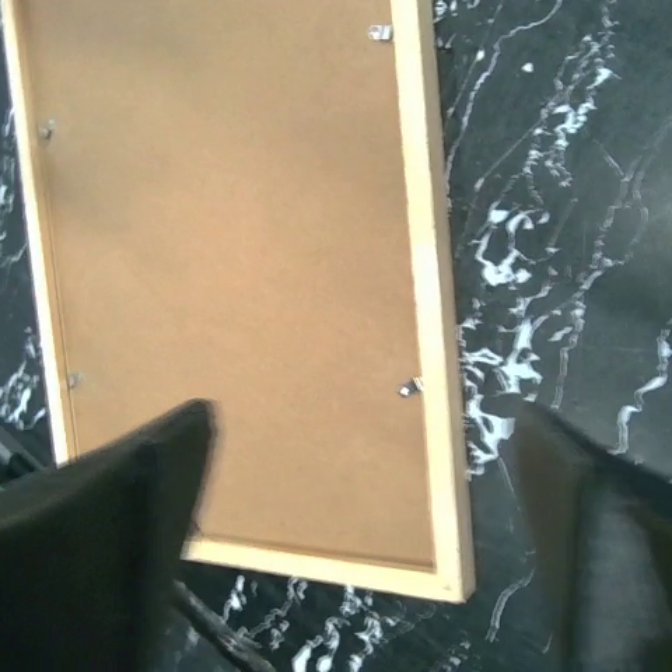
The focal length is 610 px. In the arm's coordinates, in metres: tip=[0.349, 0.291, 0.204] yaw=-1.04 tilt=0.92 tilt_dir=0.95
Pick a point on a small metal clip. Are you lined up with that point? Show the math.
Small metal clip: at (380, 34)
Spot straight below the gripper: (540, 356)
Gap right in the image ≈ -0.088 m
Gap up in the image ≈ 0.177 m
Image right, in the arm's axes = (cos(yaw), sin(yaw)) = (cos(-1.04), sin(-1.04)) = (0.506, -0.862)
Image up, in the arm's axes = (-sin(yaw), cos(yaw)) = (0.862, 0.506)
Move = gap right * image right + gap up * image up = -0.088 * (0.506, -0.862) + 0.177 * (0.862, 0.506) = (0.108, 0.165) m
Target = tip + move = (0.349, 0.291) + (0.108, 0.165) = (0.457, 0.456) m
Distance to move = sqrt(0.108^2 + 0.165^2) = 0.197 m
Lined up (within 0.02 m)? 0.197 >= 0.02, so no
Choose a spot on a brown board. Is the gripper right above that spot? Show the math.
Brown board: at (227, 125)
Spot straight below the gripper: (540, 356)
Gap right in the image ≈ -0.200 m
Gap up in the image ≈ 0.144 m
Image right, in the arm's axes = (cos(yaw), sin(yaw)) = (cos(-1.04), sin(-1.04)) = (0.506, -0.862)
Image up, in the arm's axes = (-sin(yaw), cos(yaw)) = (0.862, 0.506)
Move = gap right * image right + gap up * image up = -0.200 * (0.506, -0.862) + 0.144 * (0.862, 0.506) = (0.023, 0.245) m
Target = tip + move = (0.349, 0.291) + (0.023, 0.245) = (0.372, 0.536) m
Distance to move = sqrt(0.023^2 + 0.245^2) = 0.246 m
Lined up (within 0.02 m)? 0.246 >= 0.02, so no
